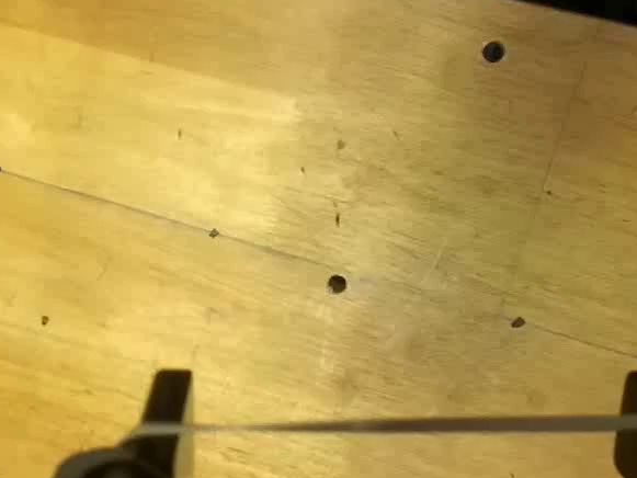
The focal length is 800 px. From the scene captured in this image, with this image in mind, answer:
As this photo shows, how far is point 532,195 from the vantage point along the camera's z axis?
38.9cm

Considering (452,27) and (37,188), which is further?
(37,188)

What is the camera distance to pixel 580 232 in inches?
15.30

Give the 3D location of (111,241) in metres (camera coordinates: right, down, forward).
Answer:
(-0.114, 0.002, 0.434)

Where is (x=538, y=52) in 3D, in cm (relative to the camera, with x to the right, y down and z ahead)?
(9.8, -8.3, 37.5)

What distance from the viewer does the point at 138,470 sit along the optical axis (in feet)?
0.37

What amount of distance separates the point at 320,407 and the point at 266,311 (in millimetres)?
60

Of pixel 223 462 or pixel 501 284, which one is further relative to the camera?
pixel 223 462

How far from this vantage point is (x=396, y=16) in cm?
38.3

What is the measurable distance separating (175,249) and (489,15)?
0.19 m

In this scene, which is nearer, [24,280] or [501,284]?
[501,284]

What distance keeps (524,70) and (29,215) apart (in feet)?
0.88

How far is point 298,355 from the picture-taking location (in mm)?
430

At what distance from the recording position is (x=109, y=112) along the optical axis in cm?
41.8

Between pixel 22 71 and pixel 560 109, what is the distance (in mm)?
272

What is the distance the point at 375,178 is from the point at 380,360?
0.314ft

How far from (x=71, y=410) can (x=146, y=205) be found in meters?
0.13

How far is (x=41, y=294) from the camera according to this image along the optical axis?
0.45 m

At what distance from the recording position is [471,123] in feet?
1.27

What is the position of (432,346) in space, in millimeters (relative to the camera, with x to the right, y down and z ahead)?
(58, 56, 416)

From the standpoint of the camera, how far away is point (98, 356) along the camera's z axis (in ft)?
1.47
